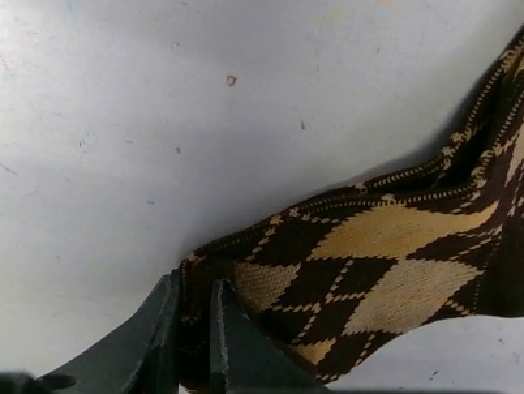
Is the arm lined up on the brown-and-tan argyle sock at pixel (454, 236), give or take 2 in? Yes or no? no
